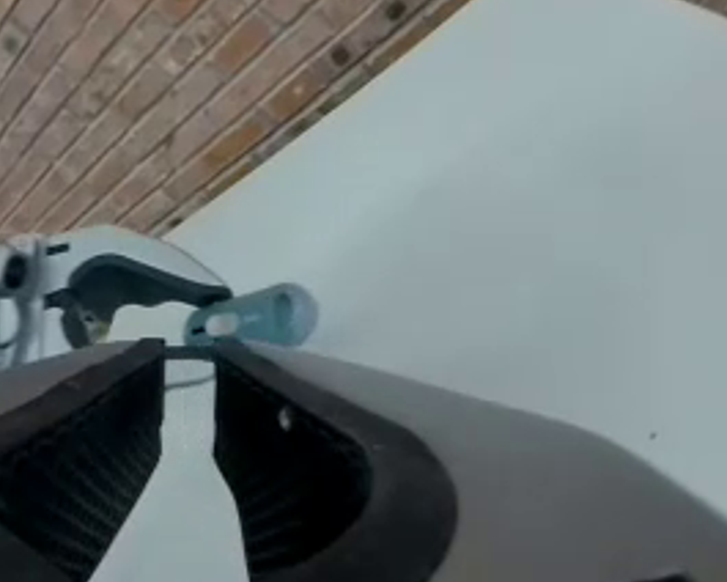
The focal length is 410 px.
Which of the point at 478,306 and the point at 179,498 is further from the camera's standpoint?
the point at 179,498

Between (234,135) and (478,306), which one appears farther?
(234,135)

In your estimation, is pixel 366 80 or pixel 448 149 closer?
pixel 448 149

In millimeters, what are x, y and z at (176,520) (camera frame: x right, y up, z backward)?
(-133, -199, -327)

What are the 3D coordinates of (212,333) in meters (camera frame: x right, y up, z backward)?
(-0.075, -0.025, -0.214)

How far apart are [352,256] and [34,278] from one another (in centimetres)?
26.8

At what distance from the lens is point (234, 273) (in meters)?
0.48

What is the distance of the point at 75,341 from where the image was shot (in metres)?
0.19

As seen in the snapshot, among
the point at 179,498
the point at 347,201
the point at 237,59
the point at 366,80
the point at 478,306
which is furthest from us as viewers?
the point at 366,80

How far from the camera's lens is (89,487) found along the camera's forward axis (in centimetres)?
8.2

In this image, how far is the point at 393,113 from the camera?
1.493 feet

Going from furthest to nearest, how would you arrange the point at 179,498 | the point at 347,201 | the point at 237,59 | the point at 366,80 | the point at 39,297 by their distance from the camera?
the point at 366,80 > the point at 237,59 > the point at 347,201 > the point at 179,498 > the point at 39,297

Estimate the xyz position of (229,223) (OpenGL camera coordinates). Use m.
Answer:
(-0.179, 0.087, -0.552)

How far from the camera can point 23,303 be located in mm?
174

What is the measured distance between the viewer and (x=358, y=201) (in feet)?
1.39

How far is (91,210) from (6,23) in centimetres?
39.4

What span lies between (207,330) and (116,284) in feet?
0.23

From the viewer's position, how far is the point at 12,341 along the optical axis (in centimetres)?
16.7

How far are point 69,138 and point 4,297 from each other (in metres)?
0.55

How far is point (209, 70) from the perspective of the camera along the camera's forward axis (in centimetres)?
51.7

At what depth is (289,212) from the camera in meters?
0.48

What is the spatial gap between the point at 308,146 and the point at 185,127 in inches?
8.79

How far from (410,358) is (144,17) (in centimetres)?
53.7
